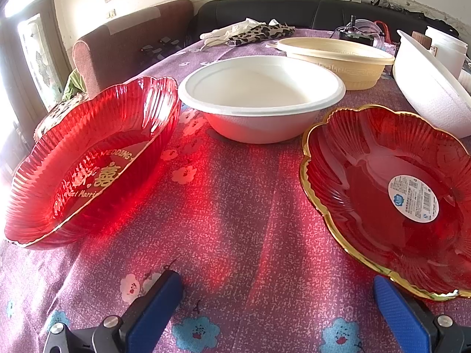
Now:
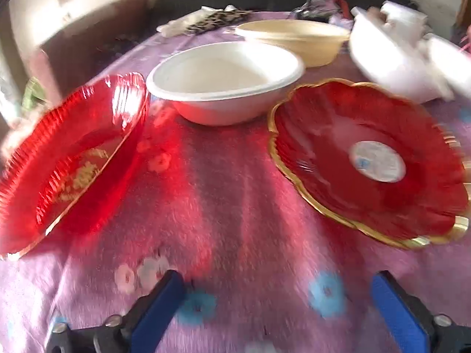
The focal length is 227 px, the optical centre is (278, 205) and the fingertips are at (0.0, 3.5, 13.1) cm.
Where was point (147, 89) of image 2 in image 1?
[178, 96]
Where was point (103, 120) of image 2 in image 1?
[132, 121]
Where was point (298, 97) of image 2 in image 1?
[336, 120]
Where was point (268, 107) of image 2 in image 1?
[304, 129]
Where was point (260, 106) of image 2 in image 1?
[295, 127]
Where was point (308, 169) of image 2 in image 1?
[340, 201]
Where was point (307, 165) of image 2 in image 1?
[339, 196]
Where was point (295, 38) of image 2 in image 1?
[338, 58]
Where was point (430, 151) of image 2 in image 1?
[468, 191]
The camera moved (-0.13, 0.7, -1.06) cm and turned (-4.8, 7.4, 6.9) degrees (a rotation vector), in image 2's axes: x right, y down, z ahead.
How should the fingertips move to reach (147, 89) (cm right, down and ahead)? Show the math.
Same point in image 1: (178, 96)
Lens distortion: too large to triangulate
Estimated depth: about 13.9 cm
Right of the camera: about -10.3 cm
Down from the camera: about -9.1 cm
Offset = (right, down, depth) - fingertips = (-10.3, -9.1, 13.9) - (0.0, 3.5, 13.1) = (-10.3, -12.6, 0.8) cm
Is that point where the fingertips would close? no
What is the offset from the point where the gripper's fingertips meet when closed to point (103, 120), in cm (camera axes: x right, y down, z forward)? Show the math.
Same point in image 1: (132, 121)
Lens distortion: too large to triangulate
Estimated depth: about 16.9 cm
Right of the camera: about -18.1 cm
Down from the camera: about -8.9 cm
Offset = (right, down, depth) - fingertips = (-18.1, -8.9, 16.9) - (0.0, 3.5, 13.1) = (-18.1, -12.4, 3.8) cm
Is that point where the fingertips would close? no
